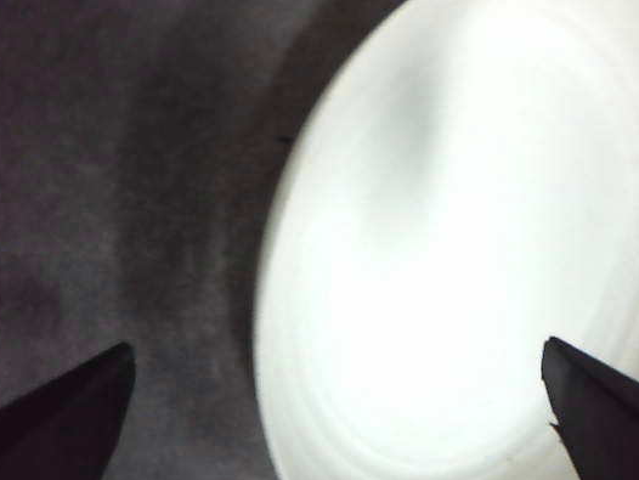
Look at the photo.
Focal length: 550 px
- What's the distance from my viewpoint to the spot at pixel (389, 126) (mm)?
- 171 mm
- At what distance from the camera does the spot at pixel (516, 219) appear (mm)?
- 205 mm
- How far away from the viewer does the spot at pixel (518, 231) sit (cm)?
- 20.7 cm
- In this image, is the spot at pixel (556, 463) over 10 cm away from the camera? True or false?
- True
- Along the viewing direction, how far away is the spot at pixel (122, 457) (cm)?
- 15.1 cm
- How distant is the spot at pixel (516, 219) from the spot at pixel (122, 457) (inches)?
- 6.0 in
